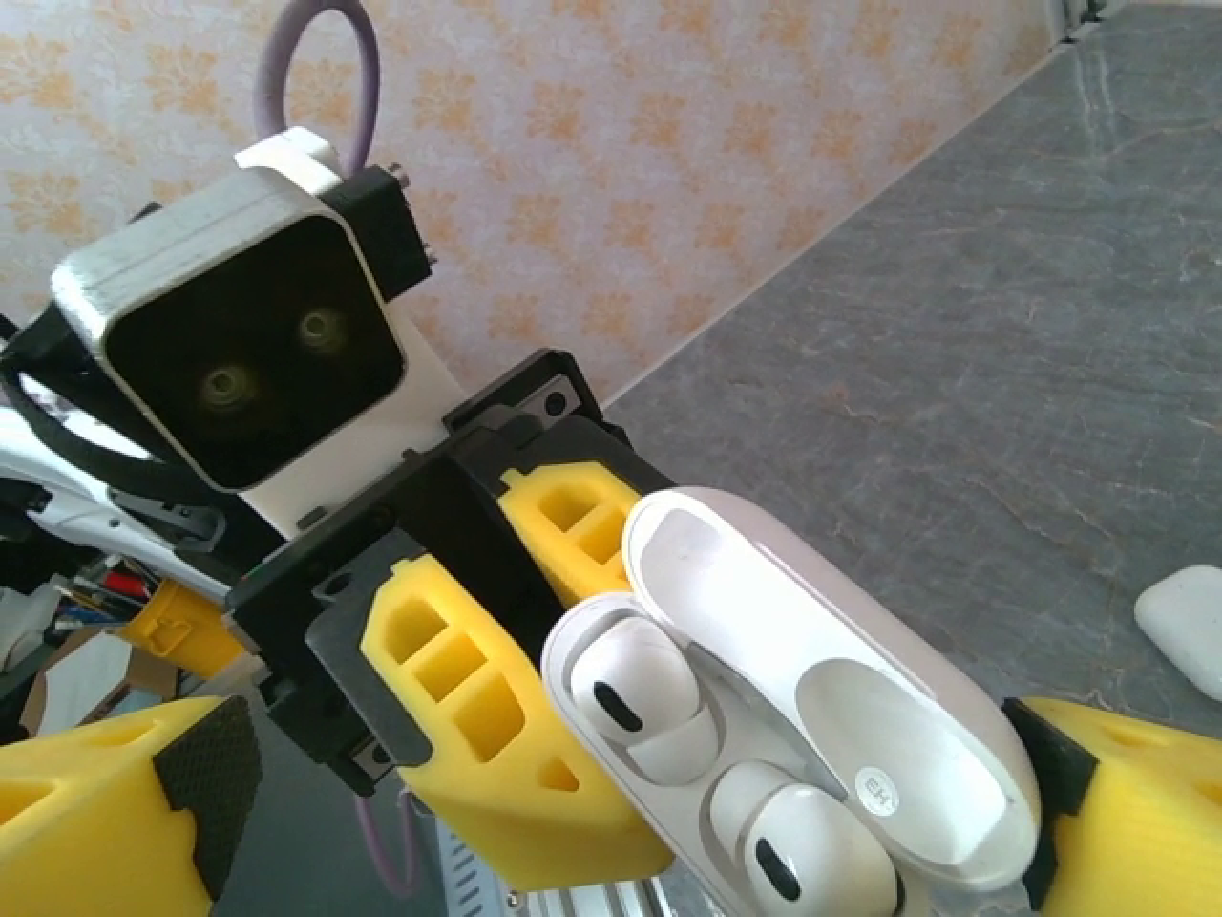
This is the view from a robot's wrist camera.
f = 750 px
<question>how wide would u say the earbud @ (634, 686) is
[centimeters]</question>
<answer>Roughly 1.4 cm.</answer>
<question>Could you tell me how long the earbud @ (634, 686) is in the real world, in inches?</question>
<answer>around 0.9 in</answer>
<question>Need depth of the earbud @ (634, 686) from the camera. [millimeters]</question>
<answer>About 94 mm from the camera.</answer>
